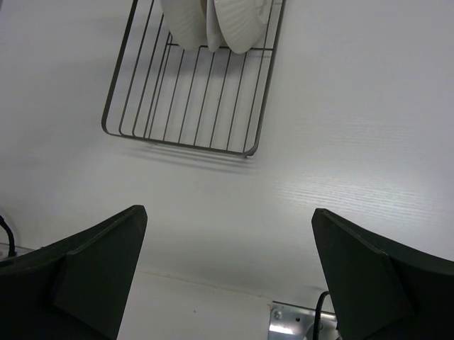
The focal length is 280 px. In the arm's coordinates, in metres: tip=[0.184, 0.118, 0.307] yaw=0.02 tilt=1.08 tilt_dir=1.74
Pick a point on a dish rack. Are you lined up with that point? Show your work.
Dish rack: pixel (177, 142)
Spot straight below the gripper: (280, 225)
Offset right in the picture ≈ -0.179 m
Offset up in the picture ≈ 0.153 m
Picture right, in the arm's axes = (cos(yaw), sin(yaw)) = (cos(0.02), sin(0.02)) = (1.000, 0.020)
Picture up, in the arm's axes = (-sin(yaw), cos(yaw)) = (-0.020, 1.000)
Move = offset right × picture right + offset up × picture up = -0.179 × (1.000, 0.020) + 0.153 × (-0.020, 1.000) = (-0.182, 0.149) m
Goal = tip + move = (0.184, 0.118) + (-0.182, 0.149) = (0.002, 0.267) m
Distance to move = √((-0.182)² + 0.149²) = 0.235 m
Lined up (within 0.02 m)? 0.235 ≥ 0.02, so no
